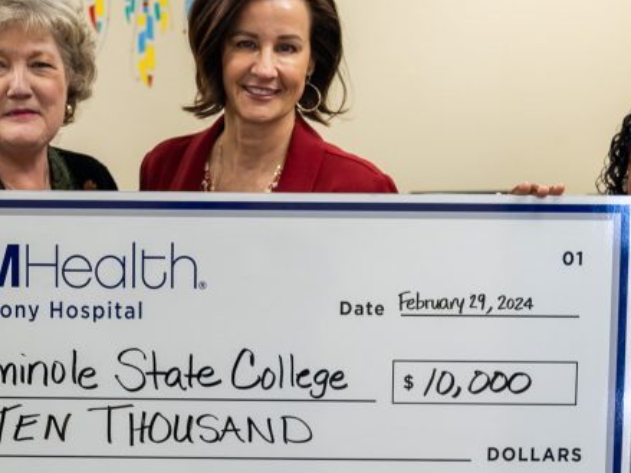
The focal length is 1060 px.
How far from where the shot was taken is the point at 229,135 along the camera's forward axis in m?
1.70

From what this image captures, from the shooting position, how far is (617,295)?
1.47 m

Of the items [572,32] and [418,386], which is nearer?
[418,386]

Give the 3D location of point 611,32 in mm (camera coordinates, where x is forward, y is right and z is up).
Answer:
(4044, 1051, 736)

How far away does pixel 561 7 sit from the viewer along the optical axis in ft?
13.2

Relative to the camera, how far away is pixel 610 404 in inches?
58.8

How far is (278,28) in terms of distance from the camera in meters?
1.60

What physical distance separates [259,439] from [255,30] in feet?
1.98

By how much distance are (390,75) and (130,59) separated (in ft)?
3.14

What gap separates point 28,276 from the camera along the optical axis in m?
1.40

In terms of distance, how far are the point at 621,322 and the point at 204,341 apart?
55 cm

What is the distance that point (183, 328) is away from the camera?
4.70 feet

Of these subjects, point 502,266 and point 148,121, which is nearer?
point 502,266

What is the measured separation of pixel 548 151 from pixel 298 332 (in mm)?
2813

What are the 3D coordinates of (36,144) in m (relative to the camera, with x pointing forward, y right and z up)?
(1.47, -0.39, 0.13)

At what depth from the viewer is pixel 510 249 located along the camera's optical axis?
4.80 feet

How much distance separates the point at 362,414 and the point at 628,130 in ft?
1.98

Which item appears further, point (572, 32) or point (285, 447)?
point (572, 32)

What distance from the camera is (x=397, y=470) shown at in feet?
4.88

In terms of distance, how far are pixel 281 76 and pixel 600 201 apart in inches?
19.0

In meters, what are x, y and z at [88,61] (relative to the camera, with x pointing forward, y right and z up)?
(1.57, -0.34, 0.26)
